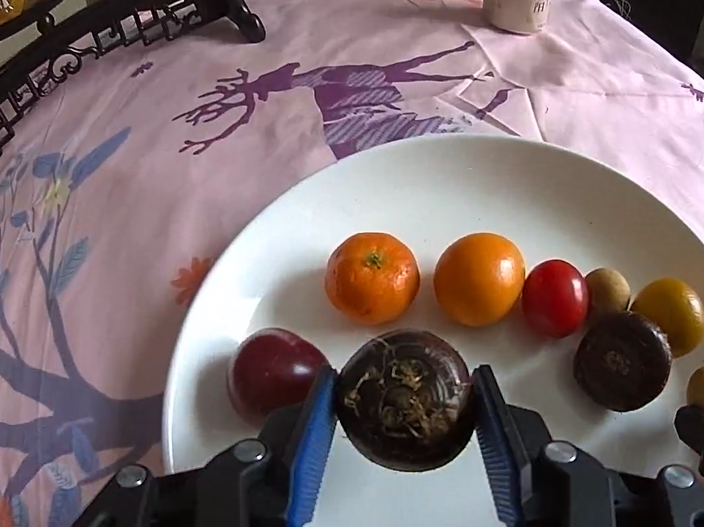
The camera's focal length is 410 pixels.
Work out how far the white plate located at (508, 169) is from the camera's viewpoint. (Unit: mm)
Estimated at 196mm.
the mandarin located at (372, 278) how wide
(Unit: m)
roughly 0.037m
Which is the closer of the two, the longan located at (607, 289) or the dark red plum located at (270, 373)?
The nearer one is the dark red plum.
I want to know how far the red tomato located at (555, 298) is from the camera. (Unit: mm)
Estimated at 156mm.
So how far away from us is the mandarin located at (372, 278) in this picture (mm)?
Roughly 154mm from the viewpoint.
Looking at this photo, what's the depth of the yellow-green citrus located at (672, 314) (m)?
Depth: 0.142m.
